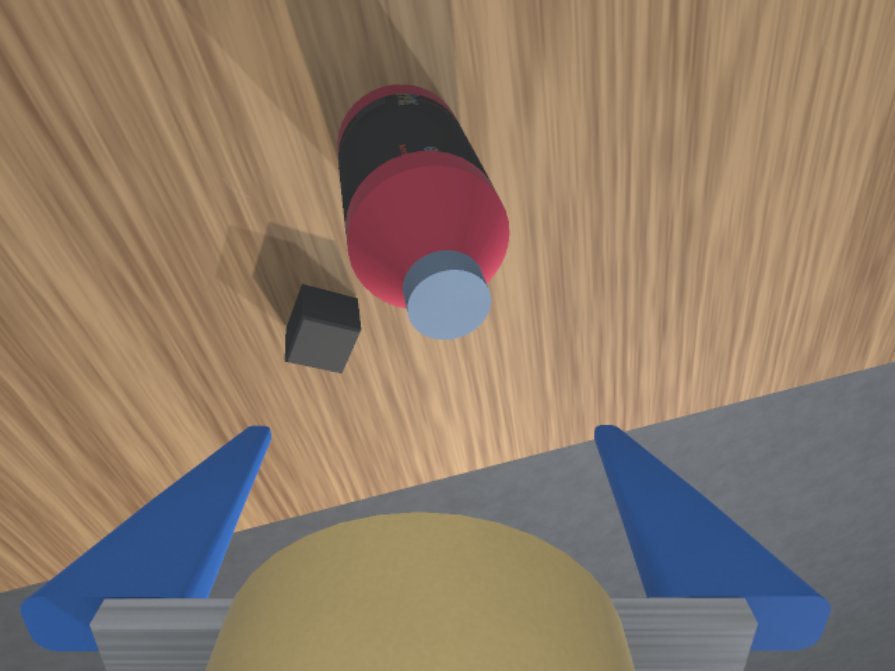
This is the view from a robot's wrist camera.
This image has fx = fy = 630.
Q: How should I move — left/right, up/down — so the gripper aims at the bottle, in cm?
A: The lateral and vertical move bringing the gripper in line with the bottle is 0.6 centimetres to the left and 3.2 centimetres up.
Q: What's the horizontal offset of the spot at x=718, y=7 from the tool tip in this view, in cm?
A: I need to move sideways to line up with the spot at x=718, y=7, and the move is 14.0 centimetres to the right.
Q: What lateral offset do the fingertips have to make up to be aligned with the block, in cm?
A: Taken left-right from the claw, the block is located 6.7 centimetres to the left.
